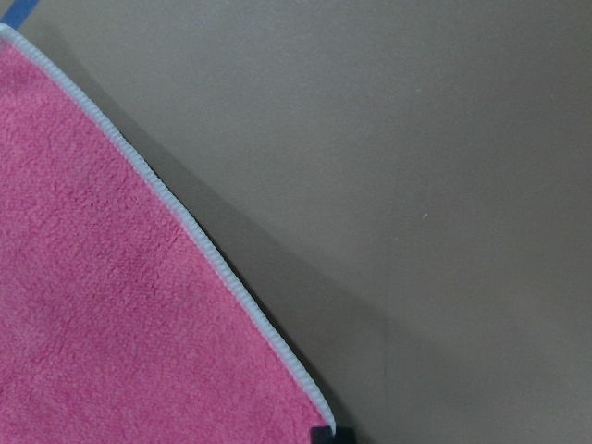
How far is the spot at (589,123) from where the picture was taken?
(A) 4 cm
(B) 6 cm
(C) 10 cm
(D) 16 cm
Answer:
(D) 16 cm
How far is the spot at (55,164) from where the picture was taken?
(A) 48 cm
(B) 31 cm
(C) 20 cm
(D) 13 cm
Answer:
(C) 20 cm
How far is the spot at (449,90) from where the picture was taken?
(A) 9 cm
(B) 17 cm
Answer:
(B) 17 cm
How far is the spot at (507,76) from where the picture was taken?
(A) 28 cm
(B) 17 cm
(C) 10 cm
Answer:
(B) 17 cm
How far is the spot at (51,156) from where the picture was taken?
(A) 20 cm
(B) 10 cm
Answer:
(A) 20 cm
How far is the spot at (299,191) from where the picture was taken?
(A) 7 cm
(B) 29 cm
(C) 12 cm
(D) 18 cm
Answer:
(D) 18 cm
